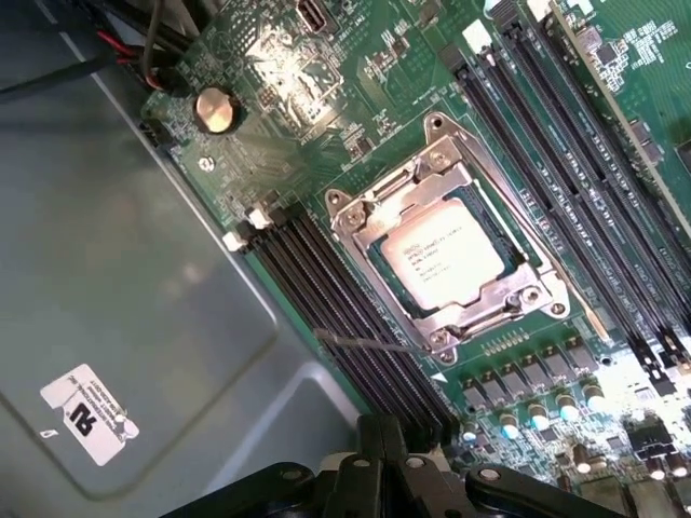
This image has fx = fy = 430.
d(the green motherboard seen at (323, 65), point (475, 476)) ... 6.5 inches.
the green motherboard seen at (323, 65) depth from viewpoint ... 7.2 inches.
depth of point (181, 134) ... 8.6 inches.
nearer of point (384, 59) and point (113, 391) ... Point (113, 391).
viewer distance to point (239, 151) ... 8.3 inches.
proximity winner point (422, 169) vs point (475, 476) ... Point (475, 476).
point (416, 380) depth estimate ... 8.6 inches.
